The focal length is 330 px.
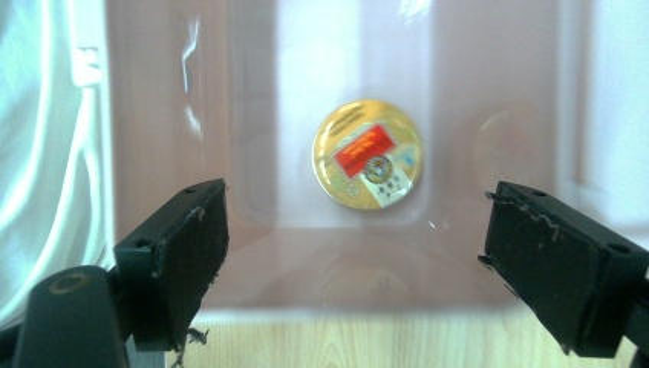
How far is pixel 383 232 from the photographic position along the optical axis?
24.1cm

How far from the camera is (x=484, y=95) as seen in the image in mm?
233

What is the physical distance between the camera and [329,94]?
23.4 cm

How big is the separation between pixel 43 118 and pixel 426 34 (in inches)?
10.91

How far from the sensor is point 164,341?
67mm

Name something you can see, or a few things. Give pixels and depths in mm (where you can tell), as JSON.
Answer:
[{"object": "white cord", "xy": [46, 154]}, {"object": "disc", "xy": [368, 164], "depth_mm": 223}]

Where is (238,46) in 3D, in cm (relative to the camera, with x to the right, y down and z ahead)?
(-6.0, -9.5, 23.1)

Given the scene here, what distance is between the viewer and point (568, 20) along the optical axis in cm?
22.9

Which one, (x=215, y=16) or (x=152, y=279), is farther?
(x=215, y=16)

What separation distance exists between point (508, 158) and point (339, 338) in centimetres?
18.0

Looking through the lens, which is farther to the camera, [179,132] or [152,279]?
[179,132]

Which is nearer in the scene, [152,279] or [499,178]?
[152,279]

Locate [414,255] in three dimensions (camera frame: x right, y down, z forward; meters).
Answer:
(0.064, 0.051, 0.236)

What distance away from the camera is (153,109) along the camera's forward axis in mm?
235

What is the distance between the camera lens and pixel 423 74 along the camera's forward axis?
23.2 centimetres

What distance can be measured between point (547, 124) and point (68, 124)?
0.341m

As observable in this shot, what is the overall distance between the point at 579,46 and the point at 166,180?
0.305 metres

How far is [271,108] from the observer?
9.23 inches
